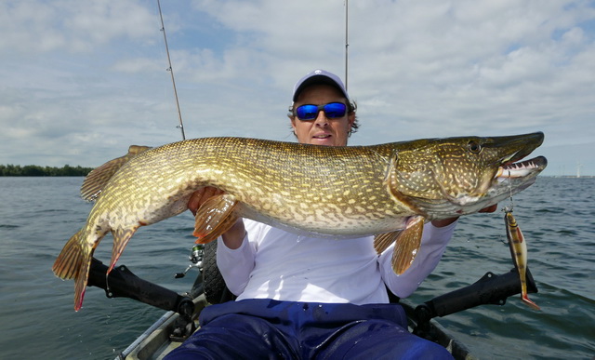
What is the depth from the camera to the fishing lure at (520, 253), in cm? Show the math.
Edge pixels: (509, 209), (532, 308)
Actual span parallel to the image plane ≈ 18.2 cm
Apparent span = sqrt((532 - 509)^2 + (308 - 209)^2) = 102 px
Focal length ≈ 370 px
Distance = focal length * actual span / apparent span = 370 * 18.2 / 102 = 66.0 cm
